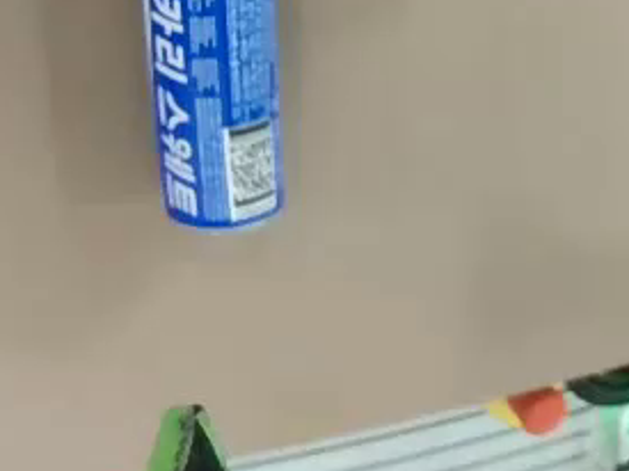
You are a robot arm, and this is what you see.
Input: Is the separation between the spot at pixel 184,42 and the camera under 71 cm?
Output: Yep
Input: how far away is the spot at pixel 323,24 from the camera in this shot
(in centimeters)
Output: Approximately 36.6 cm
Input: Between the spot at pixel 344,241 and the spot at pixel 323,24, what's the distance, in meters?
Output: Approximately 0.113 m
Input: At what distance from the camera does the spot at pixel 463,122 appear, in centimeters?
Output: Approximately 40.7 cm
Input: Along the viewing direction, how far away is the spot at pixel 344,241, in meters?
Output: Approximately 0.419 m
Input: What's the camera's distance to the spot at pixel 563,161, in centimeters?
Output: Approximately 43.3 cm
